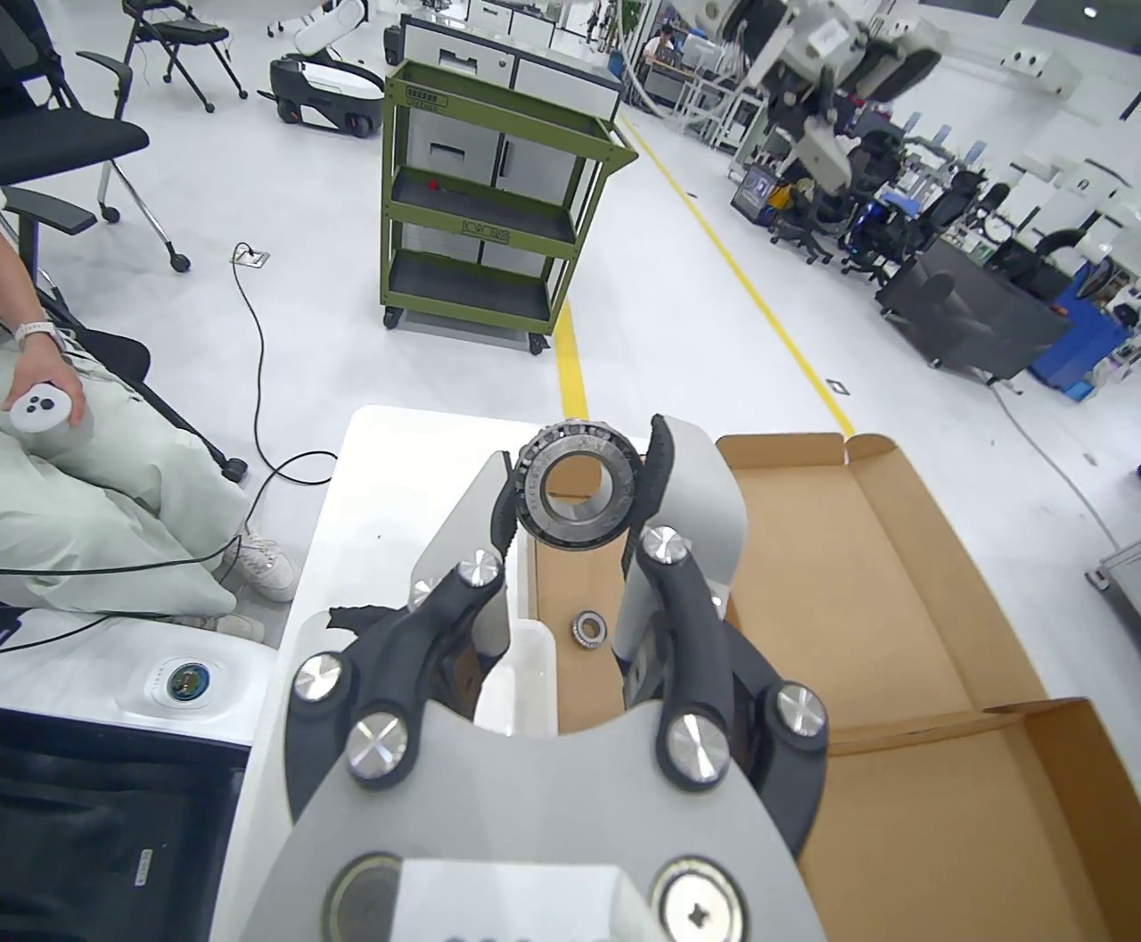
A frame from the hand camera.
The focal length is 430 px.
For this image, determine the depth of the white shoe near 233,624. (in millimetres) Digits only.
775
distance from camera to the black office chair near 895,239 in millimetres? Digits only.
3223
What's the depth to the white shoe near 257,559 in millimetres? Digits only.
857
